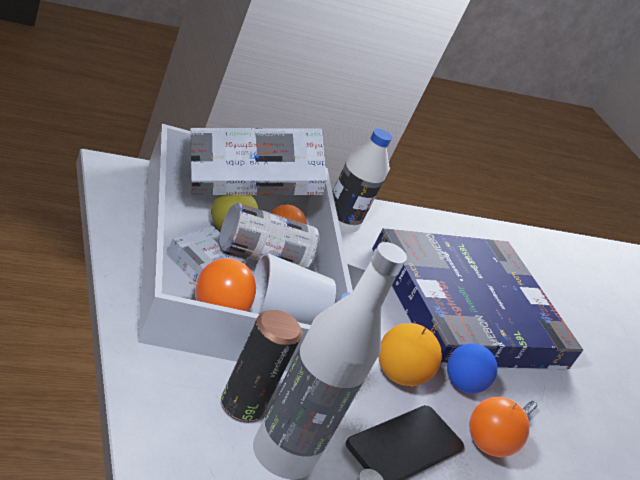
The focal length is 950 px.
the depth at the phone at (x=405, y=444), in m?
1.14
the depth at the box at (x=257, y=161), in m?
1.30
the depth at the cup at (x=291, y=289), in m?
1.18
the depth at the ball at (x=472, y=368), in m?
1.24
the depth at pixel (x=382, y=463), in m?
1.10
